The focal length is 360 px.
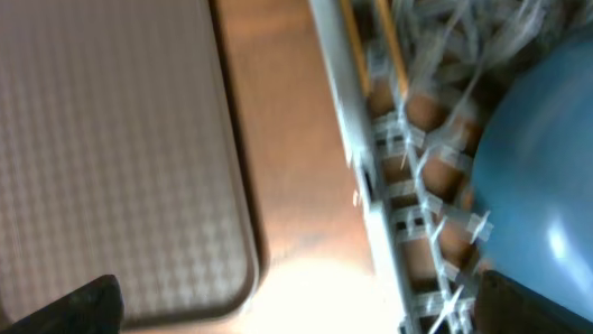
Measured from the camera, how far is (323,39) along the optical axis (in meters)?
0.21

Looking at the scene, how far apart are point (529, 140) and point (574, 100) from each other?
0.094ft

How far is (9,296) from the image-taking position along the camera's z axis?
36.8 centimetres

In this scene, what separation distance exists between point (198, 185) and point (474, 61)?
251mm

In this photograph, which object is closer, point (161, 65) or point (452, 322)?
point (452, 322)

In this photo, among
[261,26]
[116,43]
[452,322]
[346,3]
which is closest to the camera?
[452,322]

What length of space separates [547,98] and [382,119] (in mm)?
115

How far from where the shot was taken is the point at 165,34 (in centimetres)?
34.4

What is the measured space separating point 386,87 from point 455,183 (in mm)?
93

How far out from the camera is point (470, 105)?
28.1 centimetres

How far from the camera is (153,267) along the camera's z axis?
33.8 centimetres

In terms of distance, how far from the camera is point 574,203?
18.7cm

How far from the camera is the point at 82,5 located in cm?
36.3

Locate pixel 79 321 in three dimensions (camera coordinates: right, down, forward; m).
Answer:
(-0.047, 0.033, 0.077)

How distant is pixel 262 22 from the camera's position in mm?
327

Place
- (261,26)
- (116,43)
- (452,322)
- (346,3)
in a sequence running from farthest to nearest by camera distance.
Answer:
1. (116,43)
2. (261,26)
3. (346,3)
4. (452,322)

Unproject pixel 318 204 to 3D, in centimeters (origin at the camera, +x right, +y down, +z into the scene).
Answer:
(1.9, 3.2, 31.1)

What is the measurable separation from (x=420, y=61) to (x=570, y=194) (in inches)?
5.69

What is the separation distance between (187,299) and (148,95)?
0.19 meters

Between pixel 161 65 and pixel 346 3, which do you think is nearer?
pixel 346 3

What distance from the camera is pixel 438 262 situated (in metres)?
0.28

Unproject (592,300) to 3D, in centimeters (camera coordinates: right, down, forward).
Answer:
(15.7, 7.1, 19.0)

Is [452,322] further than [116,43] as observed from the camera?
No
